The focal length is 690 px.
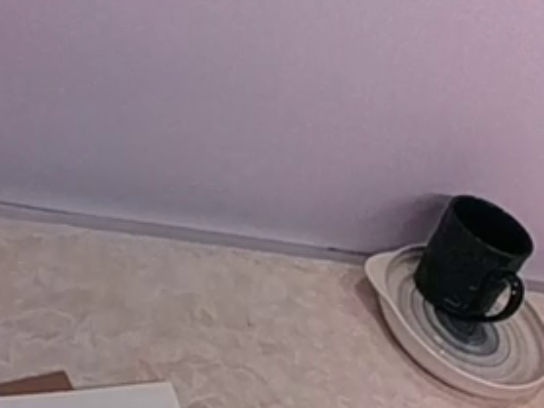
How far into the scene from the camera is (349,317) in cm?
58.9

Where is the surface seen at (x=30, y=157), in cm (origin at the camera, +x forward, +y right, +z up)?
(55.5, -20.2, 4.2)

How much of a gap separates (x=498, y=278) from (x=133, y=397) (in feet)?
1.090

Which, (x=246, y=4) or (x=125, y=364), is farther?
(x=246, y=4)

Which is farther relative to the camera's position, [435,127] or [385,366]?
[435,127]

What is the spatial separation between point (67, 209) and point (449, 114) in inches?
13.98

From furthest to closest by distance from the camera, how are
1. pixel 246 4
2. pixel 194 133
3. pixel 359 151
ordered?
pixel 359 151, pixel 194 133, pixel 246 4

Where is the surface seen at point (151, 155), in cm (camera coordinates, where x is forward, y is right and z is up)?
(58.1, -10.2, 4.2)

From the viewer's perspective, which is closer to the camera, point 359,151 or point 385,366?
point 385,366

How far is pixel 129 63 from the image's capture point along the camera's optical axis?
526mm

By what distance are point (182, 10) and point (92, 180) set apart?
0.558 feet

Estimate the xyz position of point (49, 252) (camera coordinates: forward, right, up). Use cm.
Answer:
(52.6, -17.6, -3.7)

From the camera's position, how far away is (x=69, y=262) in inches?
20.68

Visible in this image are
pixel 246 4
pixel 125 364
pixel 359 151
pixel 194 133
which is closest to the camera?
pixel 125 364

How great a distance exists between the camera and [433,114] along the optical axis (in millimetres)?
616

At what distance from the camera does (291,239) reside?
66.7 centimetres

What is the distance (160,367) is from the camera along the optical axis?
18.53 inches

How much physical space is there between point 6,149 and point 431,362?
1.298 feet

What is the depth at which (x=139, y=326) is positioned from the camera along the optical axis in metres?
0.496

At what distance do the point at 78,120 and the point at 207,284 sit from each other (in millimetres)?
172

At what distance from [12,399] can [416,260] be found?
41.6cm

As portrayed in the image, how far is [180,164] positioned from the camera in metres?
0.592

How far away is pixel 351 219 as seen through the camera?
669 mm
